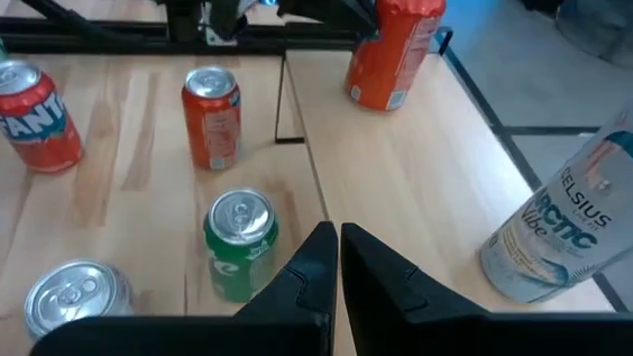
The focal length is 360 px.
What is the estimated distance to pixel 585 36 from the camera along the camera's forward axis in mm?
2766

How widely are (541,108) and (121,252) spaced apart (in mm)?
2408

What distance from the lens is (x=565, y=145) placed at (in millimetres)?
1975

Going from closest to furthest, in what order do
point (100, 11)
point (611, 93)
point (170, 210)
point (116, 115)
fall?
point (170, 210)
point (116, 115)
point (100, 11)
point (611, 93)

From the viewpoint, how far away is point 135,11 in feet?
2.23

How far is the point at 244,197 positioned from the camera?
1.015 feet

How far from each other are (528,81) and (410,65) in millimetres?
2432

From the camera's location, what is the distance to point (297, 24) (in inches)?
28.14

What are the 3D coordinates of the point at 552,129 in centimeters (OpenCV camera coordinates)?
(132.9, -27.1, 205.5)

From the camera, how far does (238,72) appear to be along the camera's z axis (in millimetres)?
612

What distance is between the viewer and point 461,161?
344mm

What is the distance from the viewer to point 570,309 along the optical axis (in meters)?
0.26

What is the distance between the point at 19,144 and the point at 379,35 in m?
0.39

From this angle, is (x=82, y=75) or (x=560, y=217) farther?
(x=82, y=75)

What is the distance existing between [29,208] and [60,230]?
5.0 cm

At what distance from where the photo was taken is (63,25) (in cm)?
54.2

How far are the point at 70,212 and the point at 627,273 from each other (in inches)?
76.56

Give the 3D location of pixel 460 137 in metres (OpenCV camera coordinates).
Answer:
(0.144, -0.040, 0.365)

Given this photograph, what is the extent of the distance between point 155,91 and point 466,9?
3001mm

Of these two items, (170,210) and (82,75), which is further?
(82,75)

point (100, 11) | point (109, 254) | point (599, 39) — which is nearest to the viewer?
point (109, 254)

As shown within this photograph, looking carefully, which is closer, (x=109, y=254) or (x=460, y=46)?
(x=109, y=254)

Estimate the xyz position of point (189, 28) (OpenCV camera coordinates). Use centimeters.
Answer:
(-21.1, -24.7, 59.7)
